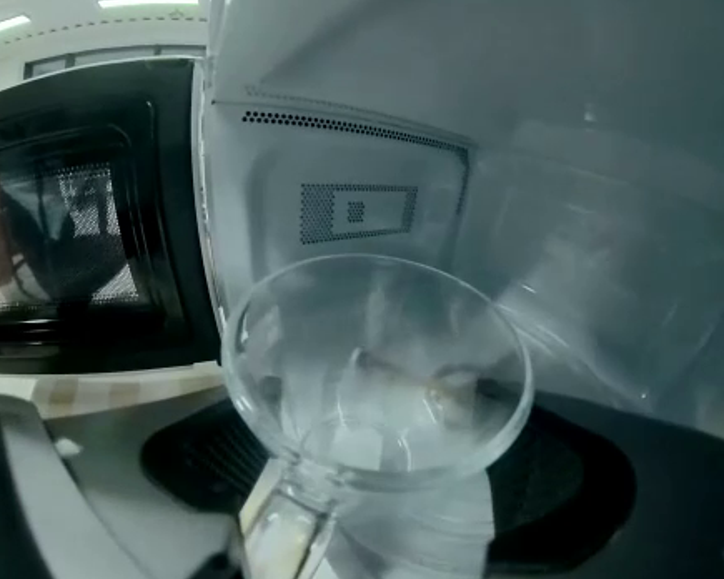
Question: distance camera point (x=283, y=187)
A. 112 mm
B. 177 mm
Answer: B

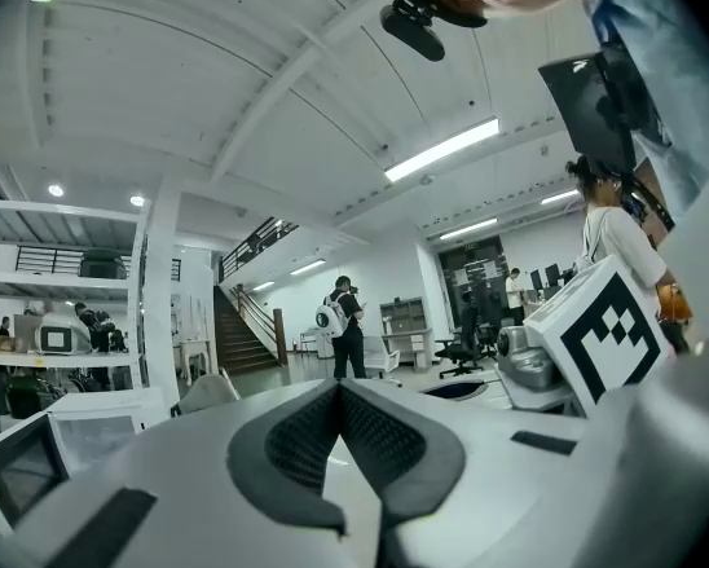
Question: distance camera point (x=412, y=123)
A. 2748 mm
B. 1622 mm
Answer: B

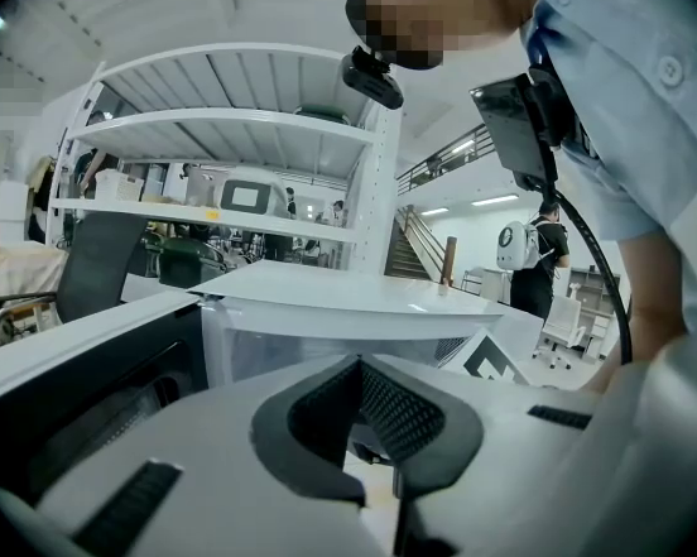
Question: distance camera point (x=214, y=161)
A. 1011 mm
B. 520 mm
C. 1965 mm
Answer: A

